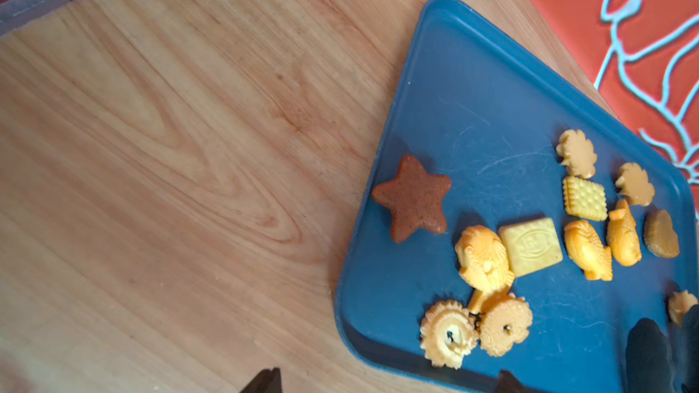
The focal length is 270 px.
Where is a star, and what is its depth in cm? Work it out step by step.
Pixel: (410, 196)
Edges: (399, 163), (432, 232)
Apparent size = √((432 − 399)² + (232 − 163)²) = 76 px
Real size ≈ 4.5 cm
Depth = focal length × real size ÷ apparent size = 270 × 4.5 ÷ 76 = 16.0 cm
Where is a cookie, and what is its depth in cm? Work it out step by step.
Pixel: (531, 247)
Edges: (524, 222), (540, 270)
Apparent size = √((540 − 524)² + (270 − 222)²) = 51 px
Real size ≈ 3.7 cm
Depth = focal length × real size ÷ apparent size = 270 × 3.7 ÷ 51 = 19.6 cm
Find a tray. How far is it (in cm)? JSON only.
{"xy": [479, 102], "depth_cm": 22.8}
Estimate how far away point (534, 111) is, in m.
0.252
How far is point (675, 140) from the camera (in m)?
0.335
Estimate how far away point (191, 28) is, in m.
0.154
